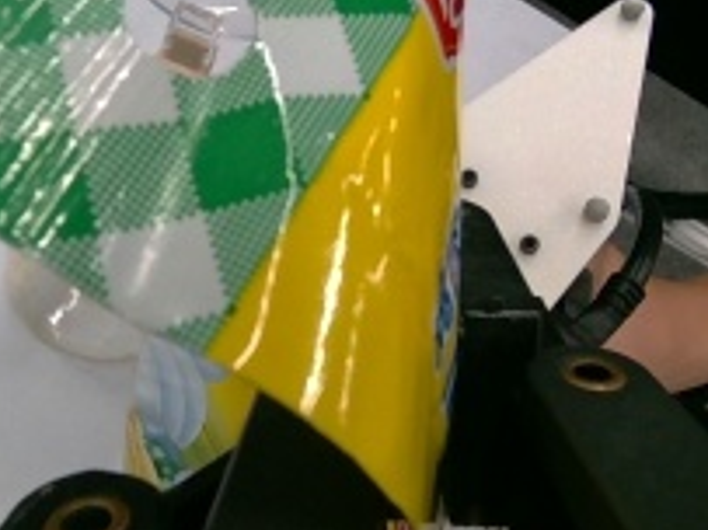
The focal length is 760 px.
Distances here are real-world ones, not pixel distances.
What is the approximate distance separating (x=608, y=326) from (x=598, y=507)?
0.436 feet

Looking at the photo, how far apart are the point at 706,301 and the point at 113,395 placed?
23.4cm

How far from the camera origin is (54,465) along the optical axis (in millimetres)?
273

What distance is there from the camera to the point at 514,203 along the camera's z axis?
0.178m

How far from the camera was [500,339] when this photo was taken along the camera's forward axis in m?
0.080

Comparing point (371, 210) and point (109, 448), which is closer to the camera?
point (371, 210)

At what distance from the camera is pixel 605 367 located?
0.077 m

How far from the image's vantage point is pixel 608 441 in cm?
6.6

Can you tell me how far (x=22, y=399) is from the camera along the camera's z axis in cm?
28.0

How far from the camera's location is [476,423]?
8.3 cm

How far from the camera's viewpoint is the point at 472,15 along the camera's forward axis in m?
0.478

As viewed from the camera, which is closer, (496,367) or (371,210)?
(371,210)

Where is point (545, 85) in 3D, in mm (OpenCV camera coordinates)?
(46, -44, 184)

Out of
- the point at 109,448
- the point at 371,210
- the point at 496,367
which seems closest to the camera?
the point at 371,210

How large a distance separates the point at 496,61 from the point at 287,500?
44.2 centimetres

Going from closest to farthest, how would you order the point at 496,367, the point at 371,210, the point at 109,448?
the point at 371,210 → the point at 496,367 → the point at 109,448

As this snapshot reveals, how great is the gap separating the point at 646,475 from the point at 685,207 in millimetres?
1460

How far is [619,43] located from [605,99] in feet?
0.052

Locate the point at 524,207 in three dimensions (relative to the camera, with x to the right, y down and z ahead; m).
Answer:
(0.040, -0.014, 0.178)

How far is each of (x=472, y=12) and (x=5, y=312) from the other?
335 millimetres

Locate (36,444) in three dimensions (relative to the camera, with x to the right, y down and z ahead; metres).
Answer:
(-0.116, 0.066, 0.275)

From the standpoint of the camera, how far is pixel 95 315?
0.304 metres
